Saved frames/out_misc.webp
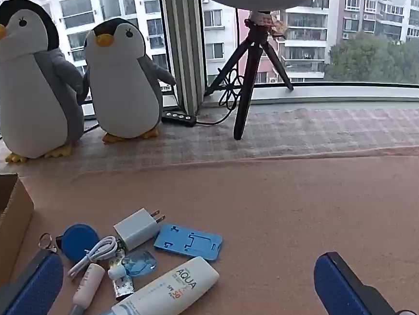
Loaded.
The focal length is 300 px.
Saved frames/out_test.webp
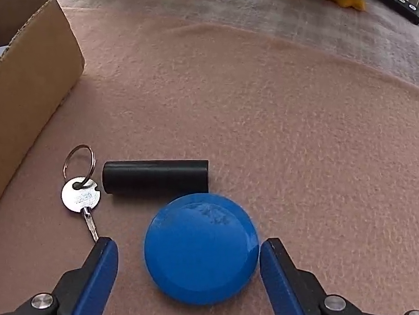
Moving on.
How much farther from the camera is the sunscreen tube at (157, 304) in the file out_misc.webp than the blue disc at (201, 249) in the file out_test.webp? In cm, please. 15.0 centimetres
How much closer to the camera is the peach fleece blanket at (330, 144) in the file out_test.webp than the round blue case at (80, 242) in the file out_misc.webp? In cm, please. 18.8 centimetres
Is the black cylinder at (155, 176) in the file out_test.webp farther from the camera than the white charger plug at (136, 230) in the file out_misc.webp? no
